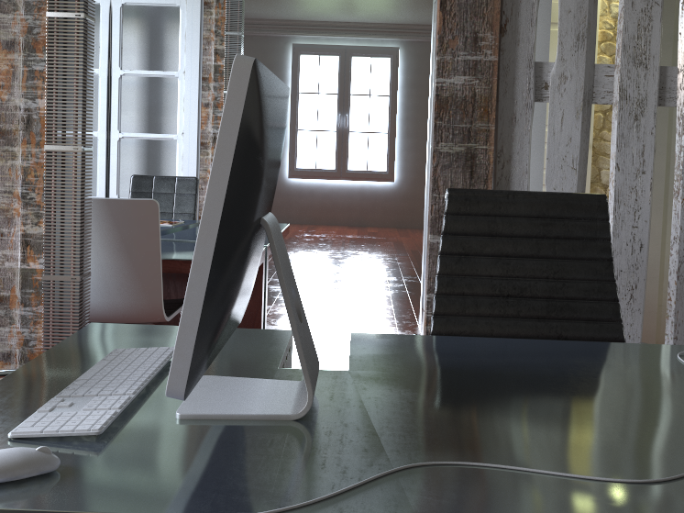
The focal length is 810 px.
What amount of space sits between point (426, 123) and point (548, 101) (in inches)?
383

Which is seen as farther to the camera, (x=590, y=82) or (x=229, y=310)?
(x=590, y=82)

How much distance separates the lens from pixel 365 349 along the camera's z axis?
5.13ft

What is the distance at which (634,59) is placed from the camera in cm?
235

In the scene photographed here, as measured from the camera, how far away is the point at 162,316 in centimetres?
302

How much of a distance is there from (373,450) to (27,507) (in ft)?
1.34

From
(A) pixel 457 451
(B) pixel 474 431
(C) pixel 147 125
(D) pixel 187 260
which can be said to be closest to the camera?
(A) pixel 457 451

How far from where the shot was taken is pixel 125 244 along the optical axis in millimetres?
2888

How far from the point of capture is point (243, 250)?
1.07m

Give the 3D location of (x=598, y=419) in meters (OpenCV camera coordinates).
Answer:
(0.37, 0.24, 1.19)

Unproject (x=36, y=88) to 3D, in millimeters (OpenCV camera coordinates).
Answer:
(-928, -509, 2447)

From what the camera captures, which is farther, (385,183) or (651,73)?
(385,183)

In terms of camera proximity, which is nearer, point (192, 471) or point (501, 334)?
point (192, 471)

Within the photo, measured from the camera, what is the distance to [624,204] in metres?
2.40

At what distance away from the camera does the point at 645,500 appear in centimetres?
92

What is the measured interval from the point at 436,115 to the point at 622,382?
3.78ft

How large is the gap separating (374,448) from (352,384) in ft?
0.91

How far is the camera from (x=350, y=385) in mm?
1320

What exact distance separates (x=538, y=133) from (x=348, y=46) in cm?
951

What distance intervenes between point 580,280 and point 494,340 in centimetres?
51

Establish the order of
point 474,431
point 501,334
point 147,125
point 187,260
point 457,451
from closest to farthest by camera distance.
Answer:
1. point 457,451
2. point 474,431
3. point 501,334
4. point 187,260
5. point 147,125

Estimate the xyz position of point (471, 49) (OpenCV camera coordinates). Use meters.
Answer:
(0.38, -0.60, 2.31)

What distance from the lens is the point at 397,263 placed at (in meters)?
8.21
